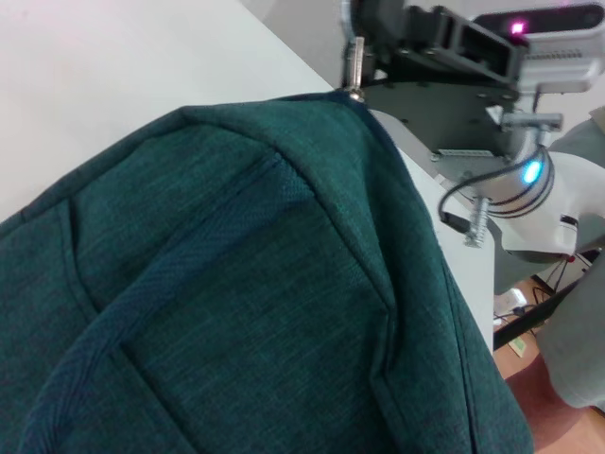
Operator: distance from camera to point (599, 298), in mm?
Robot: Looks like 807 mm.
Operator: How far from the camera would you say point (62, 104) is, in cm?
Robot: Roughly 43.0 cm.
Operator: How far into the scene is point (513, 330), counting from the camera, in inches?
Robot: Roughly 50.2 in.
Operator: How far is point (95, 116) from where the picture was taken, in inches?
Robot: 17.5 in.
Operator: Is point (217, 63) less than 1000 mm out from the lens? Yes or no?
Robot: yes
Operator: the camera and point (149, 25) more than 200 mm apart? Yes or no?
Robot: yes
